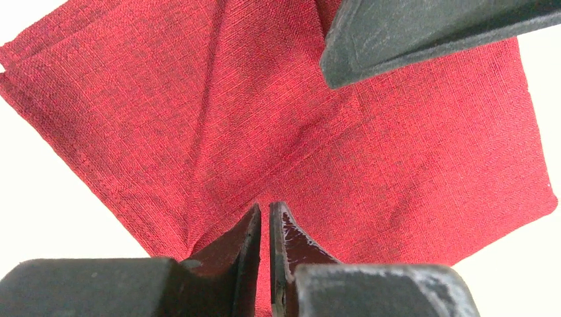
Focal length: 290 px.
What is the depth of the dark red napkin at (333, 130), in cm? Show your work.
Actual size ≈ 28.5 cm
Endpoints: (32, 125), (538, 135)
Apparent size = √((538 - 32)² + (135 - 125)²) = 506 px
Distance from the camera = focal length · actual size / apparent size = 290 · 28.5 / 506 = 16.3 cm
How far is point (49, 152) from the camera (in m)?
0.16
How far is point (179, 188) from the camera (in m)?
0.17
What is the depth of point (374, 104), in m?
0.17
